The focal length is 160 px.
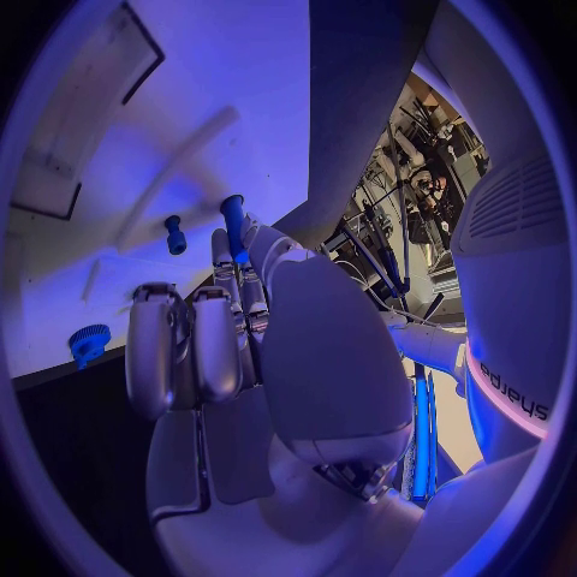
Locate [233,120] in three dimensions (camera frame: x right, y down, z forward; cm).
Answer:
(-2.9, -7.7, 7.2)

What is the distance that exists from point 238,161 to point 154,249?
0.089 meters

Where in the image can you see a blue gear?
[87, 344]

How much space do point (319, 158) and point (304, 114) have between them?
0.067 m

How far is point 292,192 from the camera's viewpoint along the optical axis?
0.618 feet

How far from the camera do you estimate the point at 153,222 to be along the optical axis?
88mm

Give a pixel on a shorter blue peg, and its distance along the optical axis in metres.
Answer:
(176, 232), 0.096 metres

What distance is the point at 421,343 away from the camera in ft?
1.124

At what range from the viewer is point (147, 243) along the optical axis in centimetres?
9.7

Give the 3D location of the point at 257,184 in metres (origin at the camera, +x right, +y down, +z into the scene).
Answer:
(-0.024, -0.075, 0.135)

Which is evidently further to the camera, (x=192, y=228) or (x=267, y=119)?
(x=192, y=228)

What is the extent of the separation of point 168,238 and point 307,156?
0.456ft

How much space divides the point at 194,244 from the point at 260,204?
0.077 m

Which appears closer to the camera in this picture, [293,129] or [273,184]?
[293,129]

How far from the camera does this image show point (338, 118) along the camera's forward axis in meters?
0.114

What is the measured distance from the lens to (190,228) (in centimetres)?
12.1

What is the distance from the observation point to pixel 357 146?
0.554ft

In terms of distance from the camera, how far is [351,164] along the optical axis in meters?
0.204

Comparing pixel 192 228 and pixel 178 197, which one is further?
pixel 192 228
